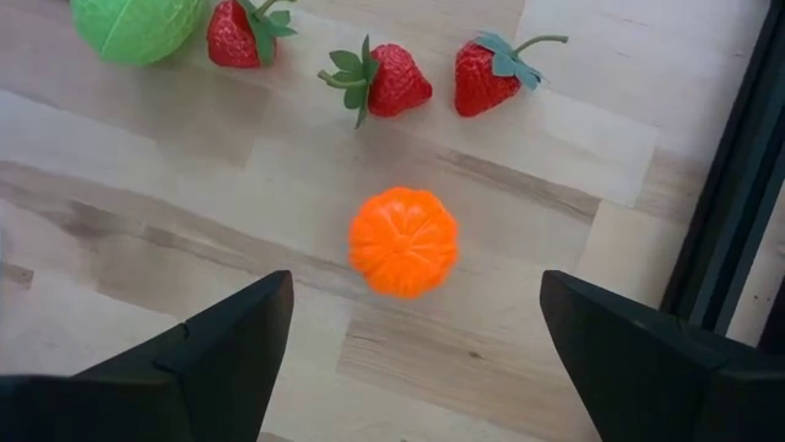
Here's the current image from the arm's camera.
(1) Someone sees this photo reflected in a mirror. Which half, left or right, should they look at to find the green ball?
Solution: right
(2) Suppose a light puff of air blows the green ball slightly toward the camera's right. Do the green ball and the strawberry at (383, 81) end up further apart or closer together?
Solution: closer together
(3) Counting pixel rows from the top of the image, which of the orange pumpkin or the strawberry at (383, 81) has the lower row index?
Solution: the strawberry
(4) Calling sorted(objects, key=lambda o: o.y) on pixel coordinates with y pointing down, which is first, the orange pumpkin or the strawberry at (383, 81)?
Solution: the strawberry
